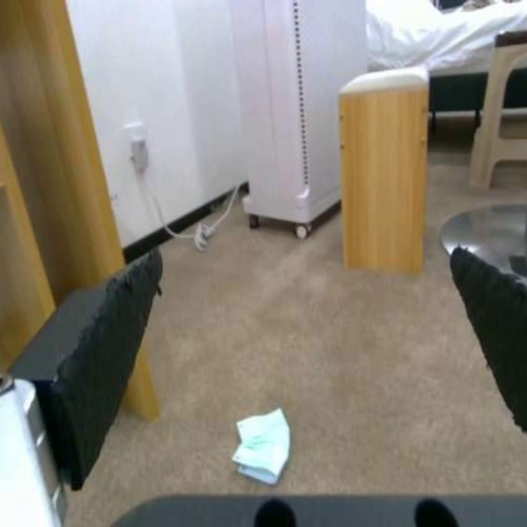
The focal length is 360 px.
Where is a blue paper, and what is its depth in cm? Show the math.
Position in the image: (262, 444)
Opposite edges: (240, 442), (290, 448)
Apparent size = √((290 - 240)² + (448 - 442)²) = 50 px
Actual size ≈ 9.4 cm
Distance from the camera = focal length · actual size / apparent size = 360 · 9.4 / 50 = 67.7 cm
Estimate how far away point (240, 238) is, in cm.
147.9
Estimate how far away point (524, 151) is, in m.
1.496
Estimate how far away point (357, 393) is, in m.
0.736
